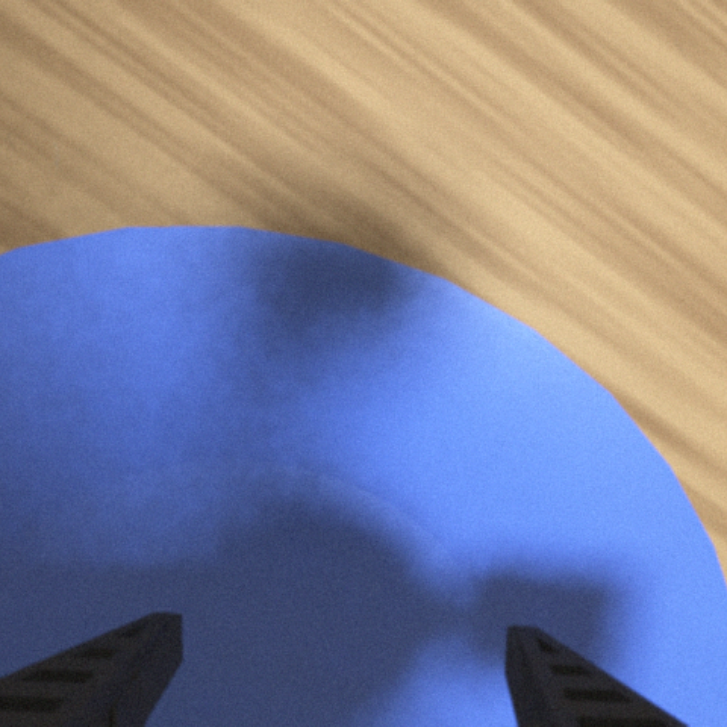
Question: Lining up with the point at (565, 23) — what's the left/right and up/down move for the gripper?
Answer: Right 4.8 centimeters and up 12.9 centimeters.

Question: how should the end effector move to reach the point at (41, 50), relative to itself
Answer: Left 6.9 centimeters, up 12.1 centimeters and forward 3.1 centimeters.

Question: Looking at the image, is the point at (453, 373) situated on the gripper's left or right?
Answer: Right.

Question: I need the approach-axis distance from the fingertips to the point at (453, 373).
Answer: 1.9 centimeters.

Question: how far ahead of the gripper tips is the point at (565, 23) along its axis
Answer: 3.7 centimeters.

